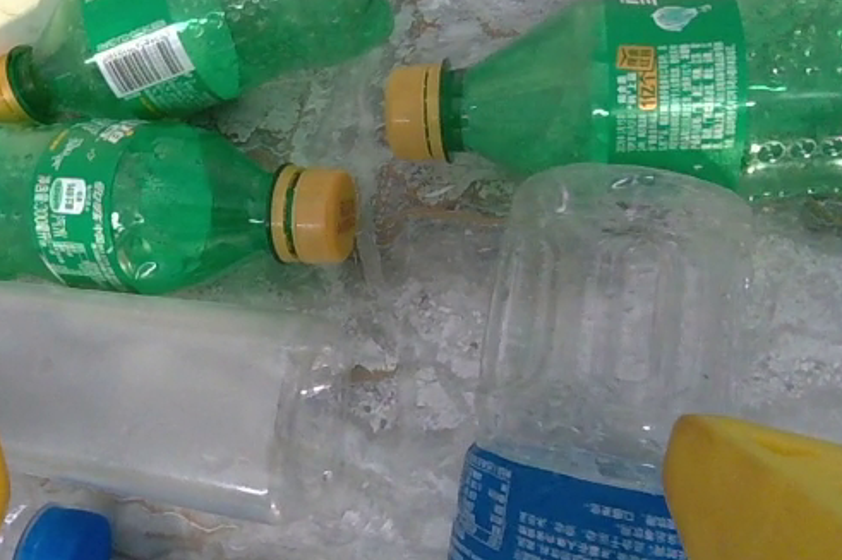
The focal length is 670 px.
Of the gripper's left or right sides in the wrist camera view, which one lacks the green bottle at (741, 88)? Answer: left
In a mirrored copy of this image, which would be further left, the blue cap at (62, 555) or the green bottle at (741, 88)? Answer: the green bottle
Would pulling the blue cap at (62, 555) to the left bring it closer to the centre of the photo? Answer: no
